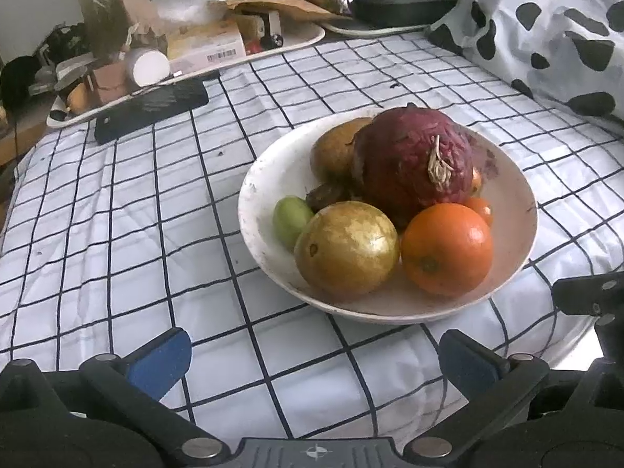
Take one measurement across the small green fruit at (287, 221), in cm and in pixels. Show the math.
Actual size ≈ 3.0 cm
Edge pixels: (277, 239), (301, 199)
Size in pixels = √((301 - 277)² + (239 - 199)²) = 47 px
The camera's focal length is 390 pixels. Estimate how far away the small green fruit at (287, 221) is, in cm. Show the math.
Depth = focal length · actual size / size in pixels = 390 · 3.0 / 47 = 24.9 cm
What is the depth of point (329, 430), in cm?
18.9
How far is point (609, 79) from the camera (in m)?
0.309
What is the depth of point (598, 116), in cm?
33.7
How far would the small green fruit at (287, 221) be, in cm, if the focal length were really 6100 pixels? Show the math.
Depth = focal length · actual size / size in pixels = 6100 · 3.0 / 47 = 389.4 cm
